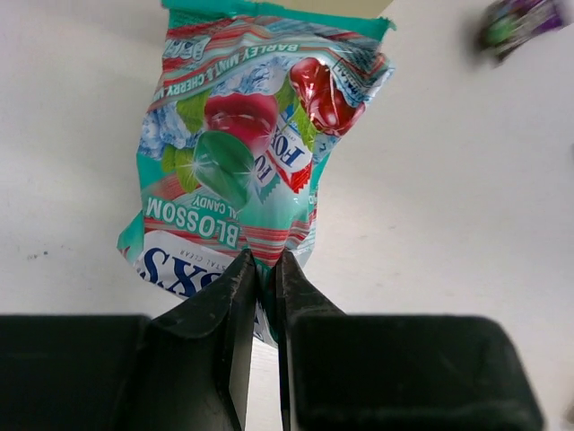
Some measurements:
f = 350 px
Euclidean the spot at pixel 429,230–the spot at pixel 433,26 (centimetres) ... 19.1
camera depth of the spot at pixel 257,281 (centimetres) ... 13.2
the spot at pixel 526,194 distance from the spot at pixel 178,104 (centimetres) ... 36.0
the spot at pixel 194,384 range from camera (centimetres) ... 5.7
